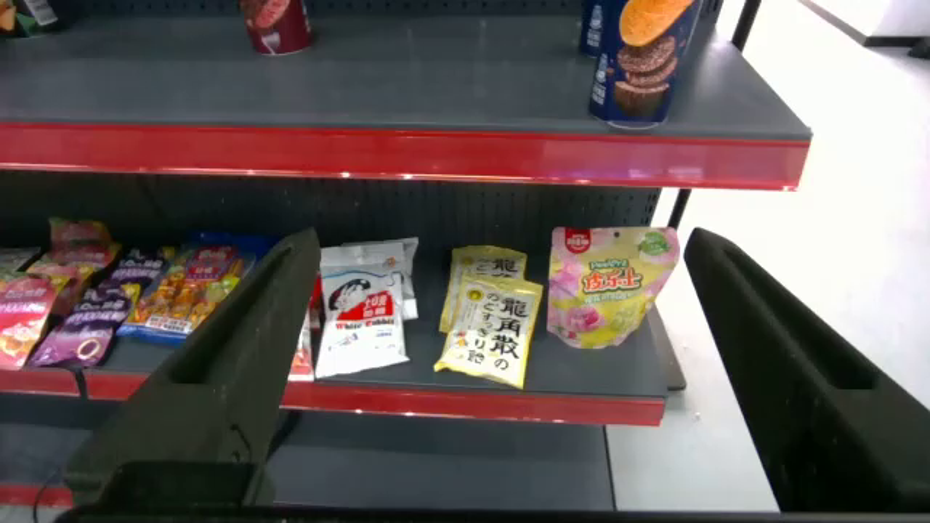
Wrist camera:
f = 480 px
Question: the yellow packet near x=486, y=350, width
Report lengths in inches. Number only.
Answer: 4.7

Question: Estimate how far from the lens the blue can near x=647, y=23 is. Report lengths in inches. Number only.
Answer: 12.7

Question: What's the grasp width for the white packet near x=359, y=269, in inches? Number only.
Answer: 4.5

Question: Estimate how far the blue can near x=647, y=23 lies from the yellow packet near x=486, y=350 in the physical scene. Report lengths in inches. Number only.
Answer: 19.1

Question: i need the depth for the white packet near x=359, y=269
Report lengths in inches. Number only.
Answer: 30.6

